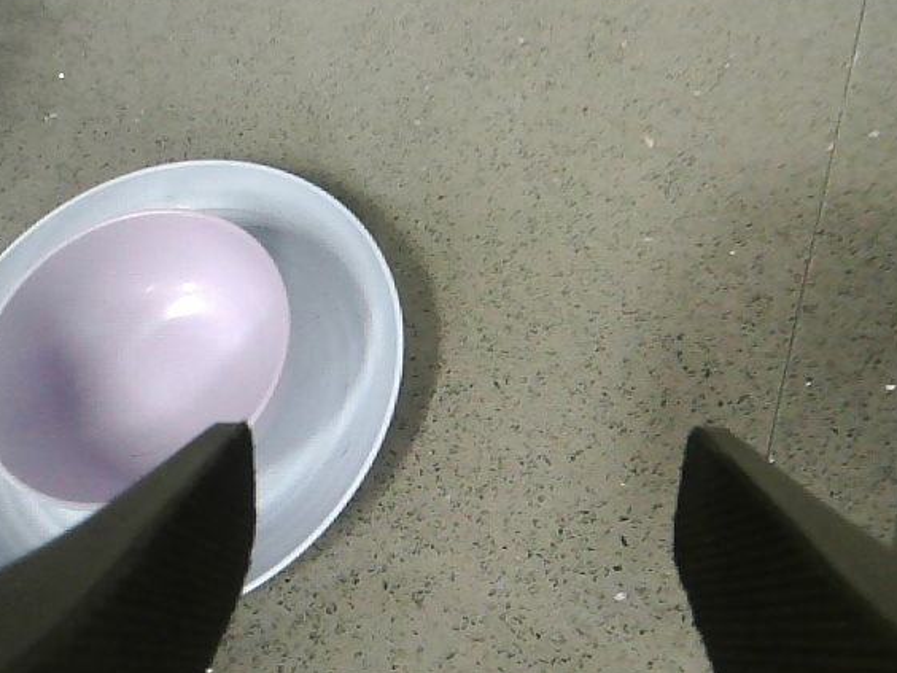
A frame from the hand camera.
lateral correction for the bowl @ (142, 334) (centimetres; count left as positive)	16.0
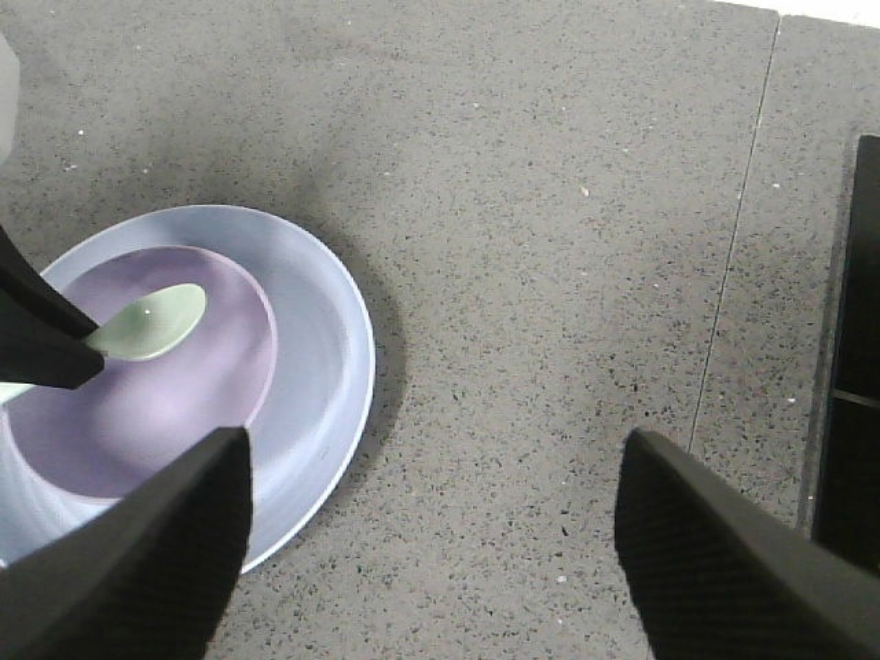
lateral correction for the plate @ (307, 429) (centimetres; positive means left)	6.7
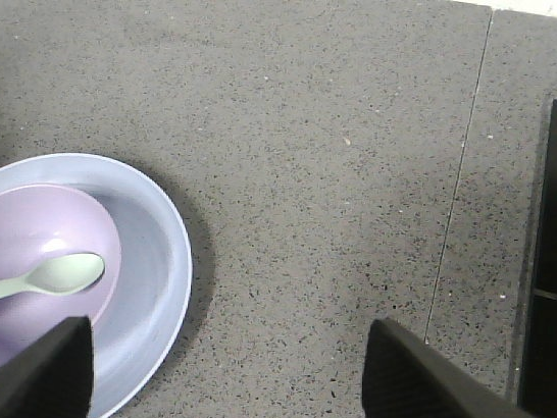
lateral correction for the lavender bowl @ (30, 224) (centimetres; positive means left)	15.3
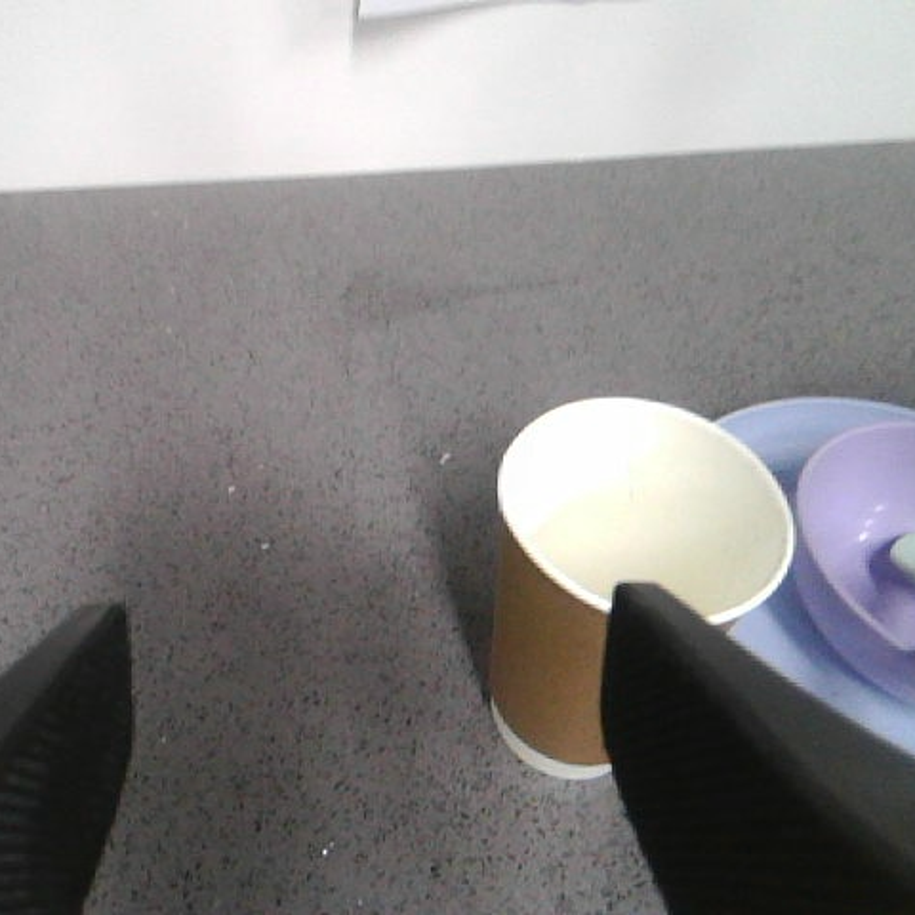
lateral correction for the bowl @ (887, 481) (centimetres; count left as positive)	-23.3
